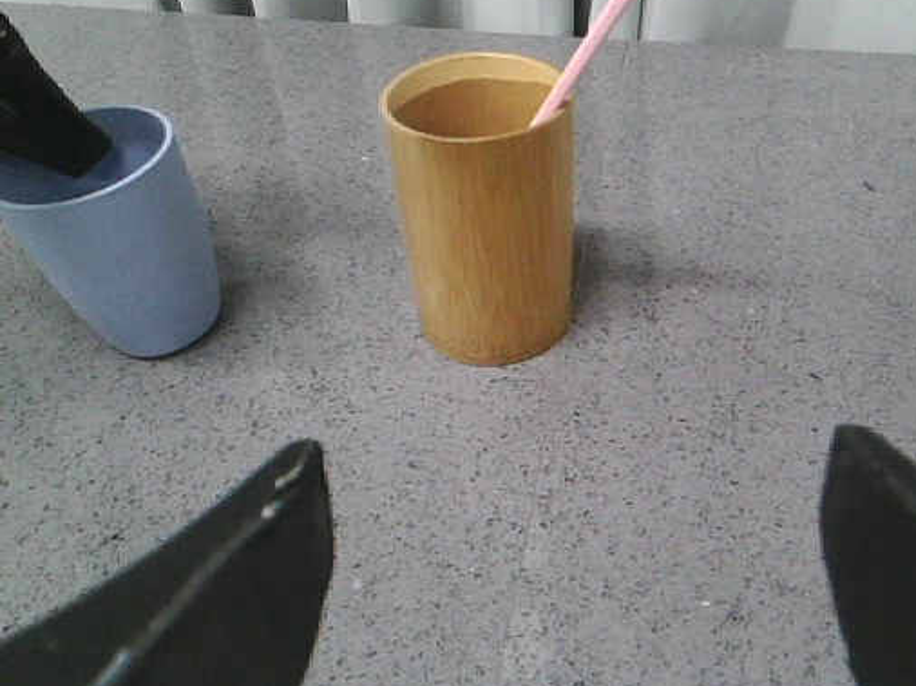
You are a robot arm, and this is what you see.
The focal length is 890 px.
**Report fingertip-to-bamboo holder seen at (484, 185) range. I need it in cm. Roughly is fine. Don't use digits.**
twenty-five centimetres

